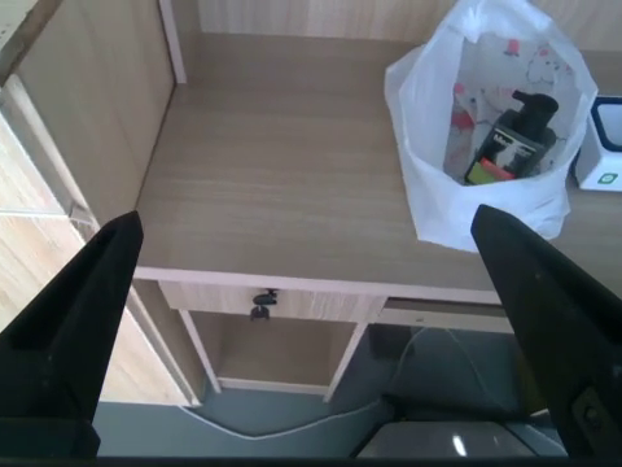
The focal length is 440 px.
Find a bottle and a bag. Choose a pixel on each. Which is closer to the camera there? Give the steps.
Bottle: pixel (520, 140), depth ≈ 45.4 cm
Bag: pixel (496, 51), depth ≈ 59.3 cm
Depths: 45.4 < 59.3
Closer: bottle
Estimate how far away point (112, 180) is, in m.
0.444
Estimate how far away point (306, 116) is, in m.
0.608
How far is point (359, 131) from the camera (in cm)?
59.1
